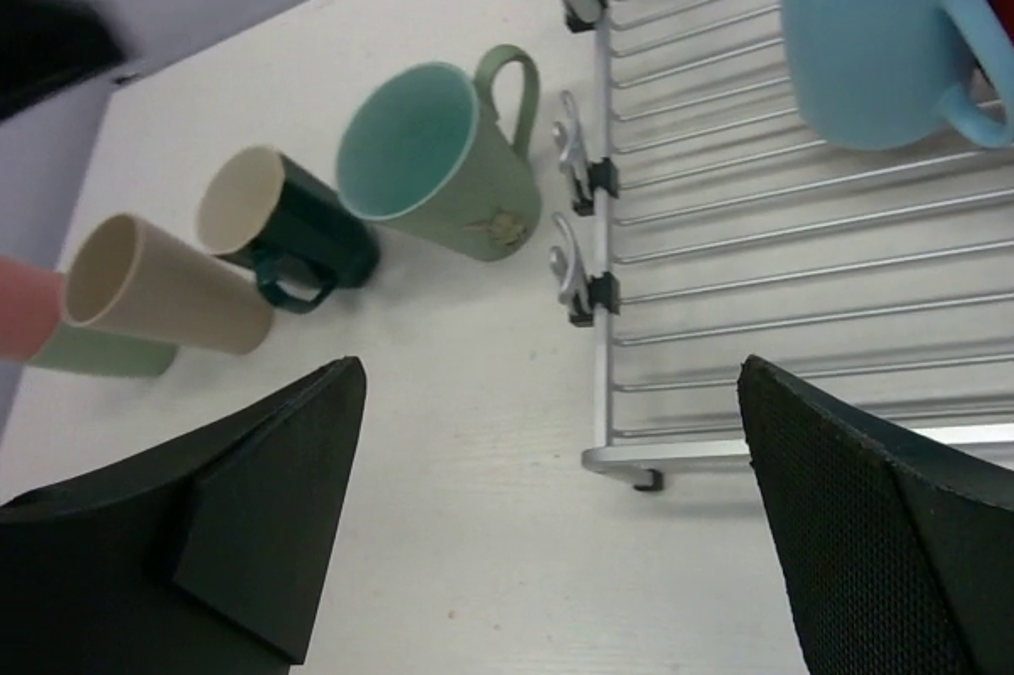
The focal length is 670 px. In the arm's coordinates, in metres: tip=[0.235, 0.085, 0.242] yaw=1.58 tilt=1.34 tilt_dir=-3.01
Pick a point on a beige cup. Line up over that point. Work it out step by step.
Beige cup: pixel (140, 282)
Spot straight below the gripper: (713, 457)
Error right in the picture ≈ -0.370 m
Error up in the picture ≈ 0.141 m
Picture right, in the arm's axes = (cos(yaw), sin(yaw)) = (cos(1.58), sin(1.58)) = (-0.009, 1.000)
Picture up, in the arm's axes = (-sin(yaw), cos(yaw)) = (-1.000, -0.009)
Move = error right × picture right + error up × picture up = -0.370 × (-0.009, 1.000) + 0.141 × (-1.000, -0.009) = (-0.138, -0.371) m
Goal = tip + move = (0.235, 0.085) + (-0.138, -0.371) = (0.097, -0.286) m
Distance to move = √((-0.138)² + (-0.371)²) = 0.396 m
Lined up to begin with (within 0.02 m)? 0.396 ≥ 0.02, so no
